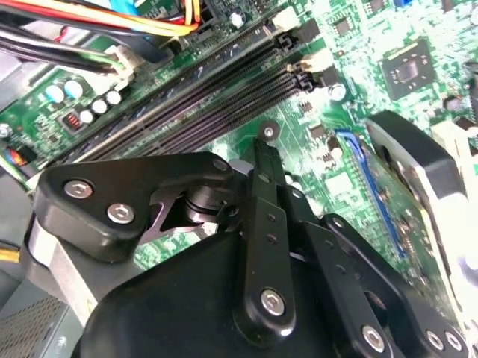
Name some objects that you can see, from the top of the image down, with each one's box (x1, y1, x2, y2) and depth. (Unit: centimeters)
- green motherboard: [0, 0, 478, 317]; 13.7 cm
- multicolored cable bundle: [0, 0, 201, 72]; 8.7 cm

